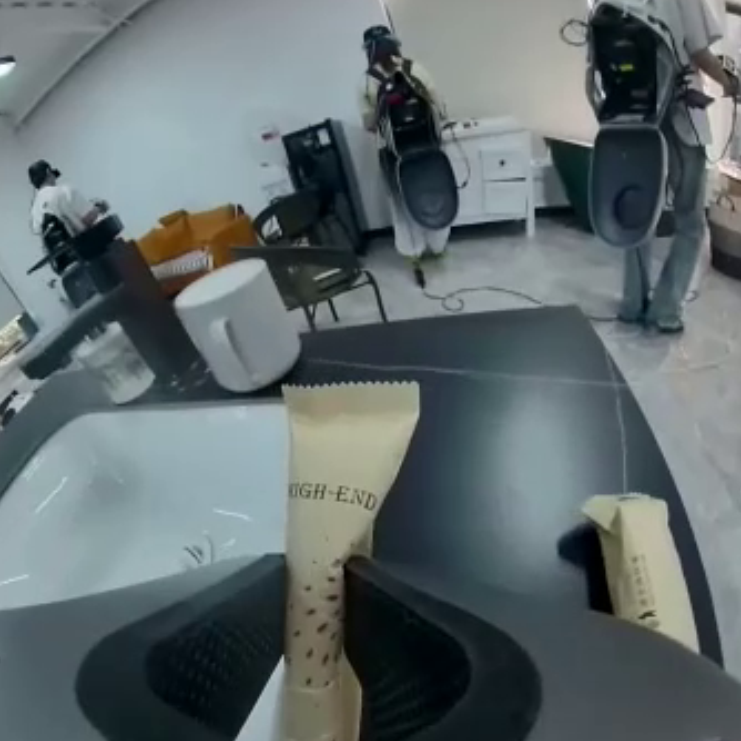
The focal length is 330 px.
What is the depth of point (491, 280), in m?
1.763
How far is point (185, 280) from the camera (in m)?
2.875
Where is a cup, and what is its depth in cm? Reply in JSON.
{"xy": [236, 318], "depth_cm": 24.7}
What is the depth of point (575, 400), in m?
0.194
